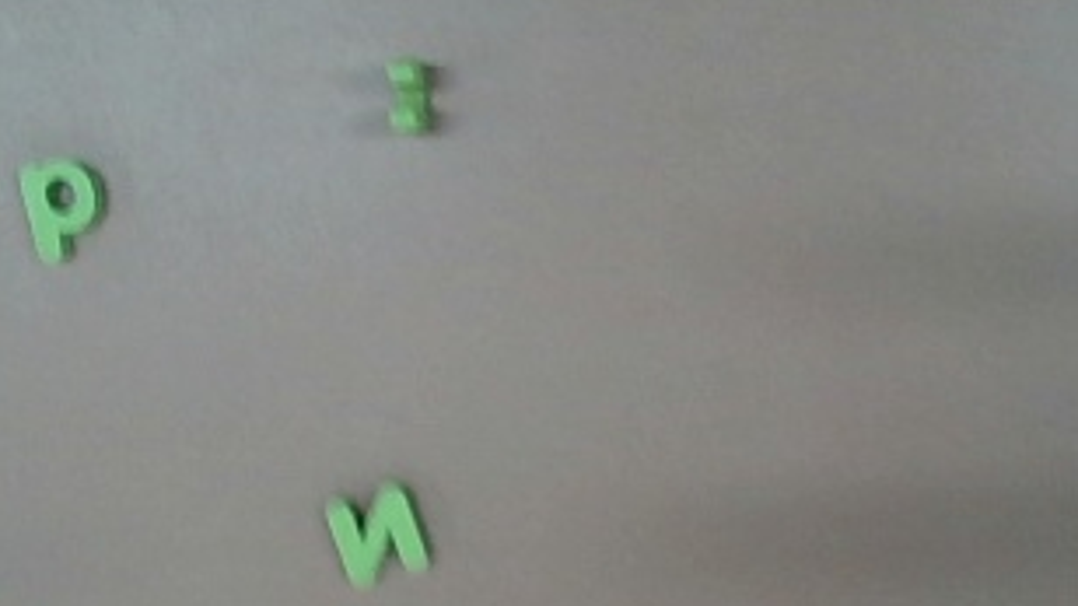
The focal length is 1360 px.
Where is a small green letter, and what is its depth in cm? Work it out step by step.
Location: (61, 194)
Endpoints: (63, 162), (63, 257)
Size in pixels = 257 - 162 = 95 px
Actual size: about 3.2 cm
Distance = focal length * actual size / size in pixels = 1360 * 3.2 / 95 = 45.8 cm
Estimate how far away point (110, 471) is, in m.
0.491
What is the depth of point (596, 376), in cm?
48.3
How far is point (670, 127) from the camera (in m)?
0.462
